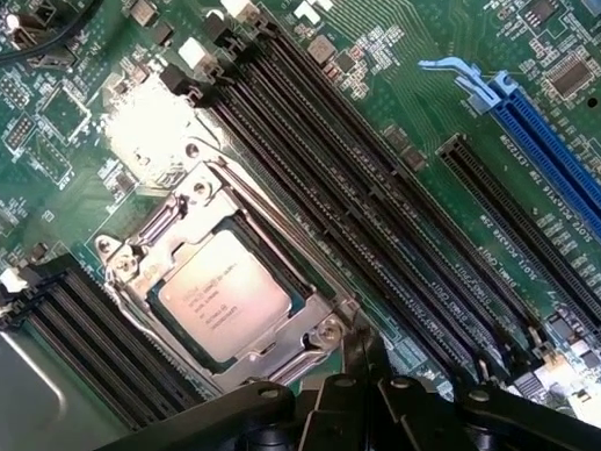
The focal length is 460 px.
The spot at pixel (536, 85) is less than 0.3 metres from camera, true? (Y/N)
Y.
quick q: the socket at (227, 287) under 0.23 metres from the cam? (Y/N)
Y.
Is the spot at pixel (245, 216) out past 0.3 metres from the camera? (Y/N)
N.
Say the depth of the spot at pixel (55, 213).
Depth: 0.190 metres.
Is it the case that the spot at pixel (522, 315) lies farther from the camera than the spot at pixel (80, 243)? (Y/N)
N.
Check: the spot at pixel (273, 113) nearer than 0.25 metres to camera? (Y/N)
Y.
